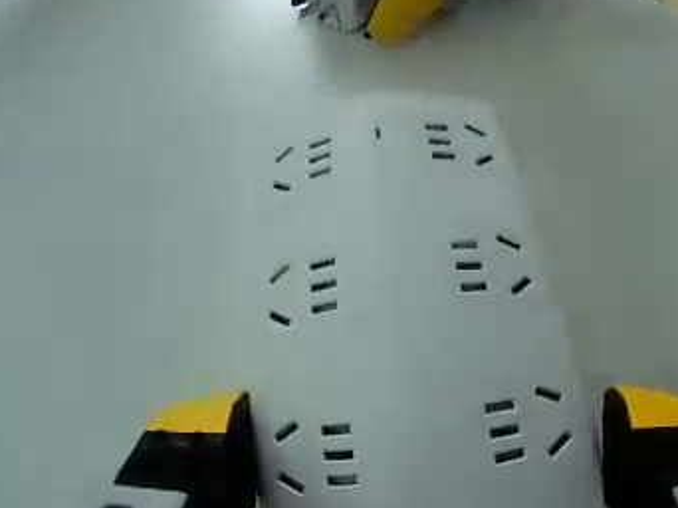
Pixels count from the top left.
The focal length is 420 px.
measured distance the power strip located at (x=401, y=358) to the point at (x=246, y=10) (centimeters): 26.5
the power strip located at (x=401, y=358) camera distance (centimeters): 10.1
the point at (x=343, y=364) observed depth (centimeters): 10.5
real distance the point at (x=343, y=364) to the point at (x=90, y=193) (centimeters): 17.6
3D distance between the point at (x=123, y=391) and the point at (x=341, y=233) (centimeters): 11.0
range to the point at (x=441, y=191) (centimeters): 12.3
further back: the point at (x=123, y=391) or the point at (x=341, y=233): point at (x=123, y=391)
